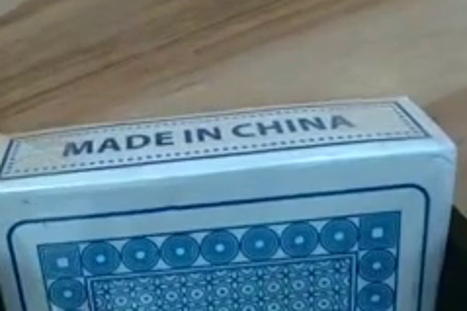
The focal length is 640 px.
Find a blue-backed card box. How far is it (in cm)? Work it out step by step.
Pixel: (217, 241)
Edges: (0, 283), (436, 283)
Span in pixels = 436 - 0 = 436 px
Physical span ~ 6.1 cm
Distance = focal length * physical span / span in pixels = 640 * 6.1 / 436 = 9.0 cm
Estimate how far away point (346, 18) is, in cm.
9.0
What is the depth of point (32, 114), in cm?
9.7
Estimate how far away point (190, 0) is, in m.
0.089
